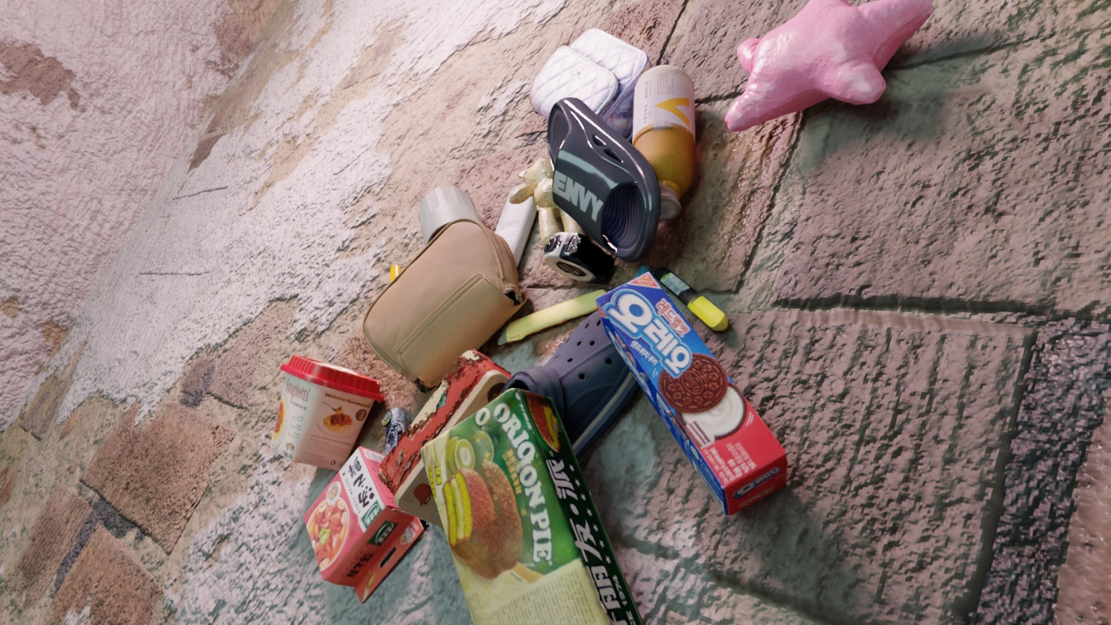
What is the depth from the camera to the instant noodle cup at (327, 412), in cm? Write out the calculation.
Opposite edges: (280, 368), (384, 397)
True size across the view ≈ 13.9 cm
Apparent size = √((384 - 280)² + (397 - 368)²) = 108 px
Focal length ≈ 800 px
Distance from the camera = focal length × true size / apparent size = 800 × 13.9 / 108 = 103.0 cm
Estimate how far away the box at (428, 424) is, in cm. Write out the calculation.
Opposite edges: (478, 351), (402, 511)
True size across the view ≈ 18.4 cm
Apparent size = √((478 - 402)² + (511 - 351)²) = 177 px
Distance from the camera = focal length × true size / apparent size = 800 × 18.4 / 177 = 83.2 cm
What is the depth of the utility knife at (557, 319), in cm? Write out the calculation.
Opposite edges: (501, 333), (603, 293)
True size across the view ≈ 12.2 cm
Apparent size = √((603 - 501)² + (333 - 293)²) = 110 px
Distance from the camera = focal length × true size / apparent size = 800 × 12.2 / 110 = 88.7 cm
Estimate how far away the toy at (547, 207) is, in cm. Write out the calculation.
Opposite edges: (543, 157), (579, 233)
True size across the view ≈ 10.1 cm
Apparent size = √((579 - 543)² + (233 - 157)²) = 84 px
Distance from the camera = focal length × true size / apparent size = 800 × 10.1 / 84 = 96.2 cm
